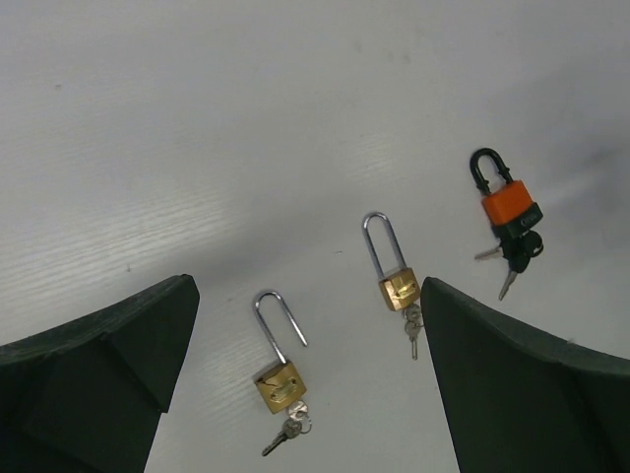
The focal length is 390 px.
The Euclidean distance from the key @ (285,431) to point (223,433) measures 5 centimeters.
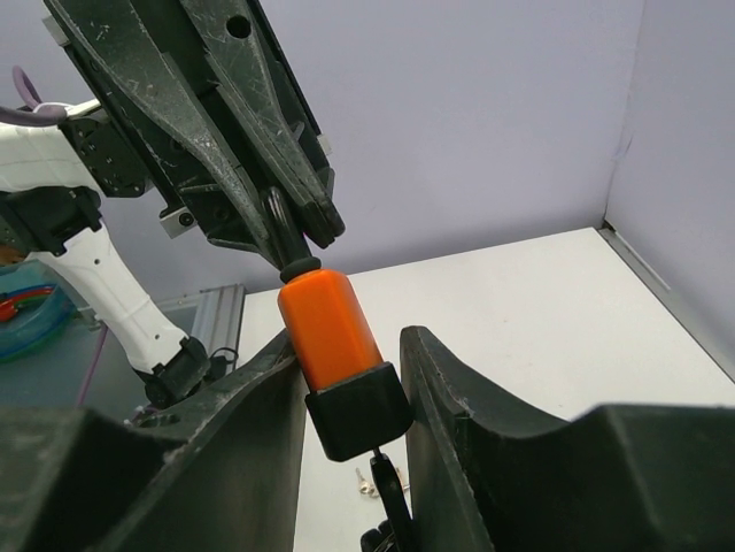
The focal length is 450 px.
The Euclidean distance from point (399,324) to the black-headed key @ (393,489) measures 65 centimeters.
